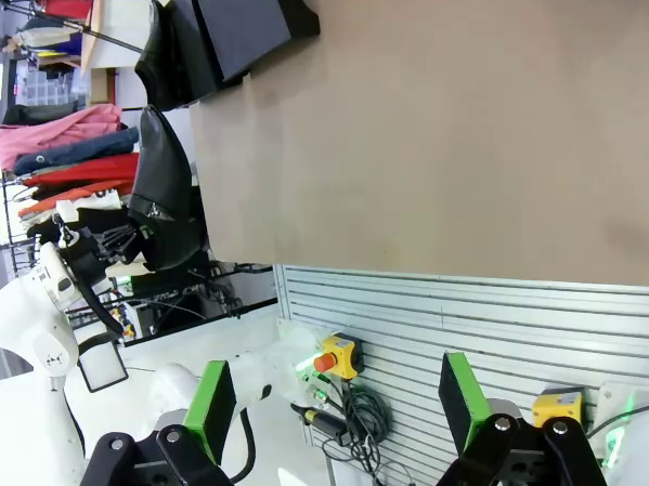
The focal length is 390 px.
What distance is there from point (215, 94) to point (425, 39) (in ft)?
1.869

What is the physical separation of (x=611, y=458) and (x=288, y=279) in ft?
2.711

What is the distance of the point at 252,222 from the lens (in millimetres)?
814

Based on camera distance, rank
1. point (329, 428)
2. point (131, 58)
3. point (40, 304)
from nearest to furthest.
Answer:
point (40, 304)
point (329, 428)
point (131, 58)

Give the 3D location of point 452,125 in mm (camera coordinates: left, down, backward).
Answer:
(-150, -140, -432)

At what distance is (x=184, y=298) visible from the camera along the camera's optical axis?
3.340 m

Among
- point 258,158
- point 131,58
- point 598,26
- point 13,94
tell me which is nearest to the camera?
point 598,26

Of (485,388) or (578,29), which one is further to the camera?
(485,388)

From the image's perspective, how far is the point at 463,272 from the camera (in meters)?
0.461

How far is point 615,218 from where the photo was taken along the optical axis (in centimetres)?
30.8

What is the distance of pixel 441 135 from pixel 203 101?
669 mm

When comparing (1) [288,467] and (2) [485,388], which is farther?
(1) [288,467]

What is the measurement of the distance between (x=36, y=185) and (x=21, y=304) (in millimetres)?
1473

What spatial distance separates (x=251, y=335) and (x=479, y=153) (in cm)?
94.3

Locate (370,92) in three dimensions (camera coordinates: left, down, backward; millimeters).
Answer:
(-62, -209, -514)

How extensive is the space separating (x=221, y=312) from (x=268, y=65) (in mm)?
2780

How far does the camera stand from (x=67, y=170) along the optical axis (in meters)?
1.593

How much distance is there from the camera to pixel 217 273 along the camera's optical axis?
9.899ft

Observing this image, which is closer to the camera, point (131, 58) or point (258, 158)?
point (258, 158)

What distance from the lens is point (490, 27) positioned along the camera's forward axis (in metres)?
0.363

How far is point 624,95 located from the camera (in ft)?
0.901

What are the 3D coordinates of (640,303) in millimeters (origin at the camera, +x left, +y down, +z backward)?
(-416, 76, -392)

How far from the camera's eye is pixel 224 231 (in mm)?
925
